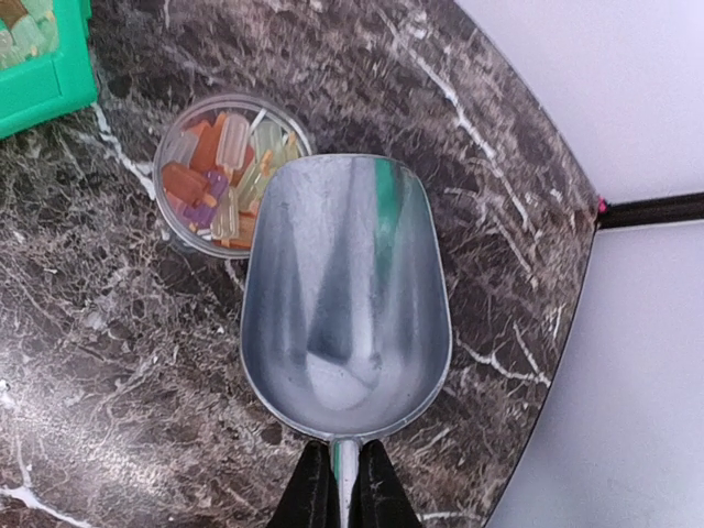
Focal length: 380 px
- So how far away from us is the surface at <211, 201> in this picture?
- 17.3 centimeters.
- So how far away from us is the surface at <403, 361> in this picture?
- 10.0 centimeters.
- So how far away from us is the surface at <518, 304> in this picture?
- 35.9 centimeters.
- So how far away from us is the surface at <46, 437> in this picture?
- 16.2 centimeters.
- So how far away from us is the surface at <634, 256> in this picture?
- 46.0 centimeters.
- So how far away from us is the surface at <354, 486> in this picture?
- 7.0 centimeters.
